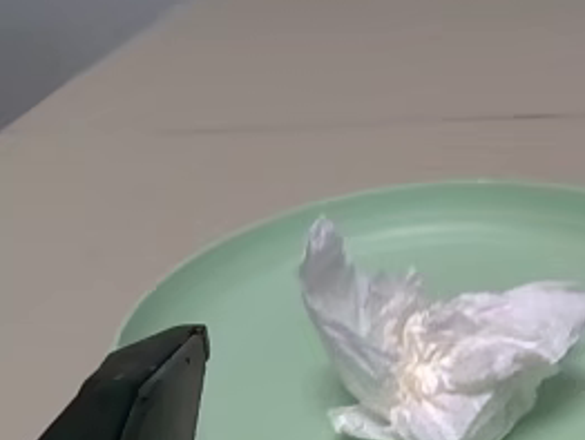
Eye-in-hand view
point (179, 21) z distance from camera: 84 centimeters
depth of point (59, 1): 162 centimeters
point (369, 246) range from camera: 34 centimeters
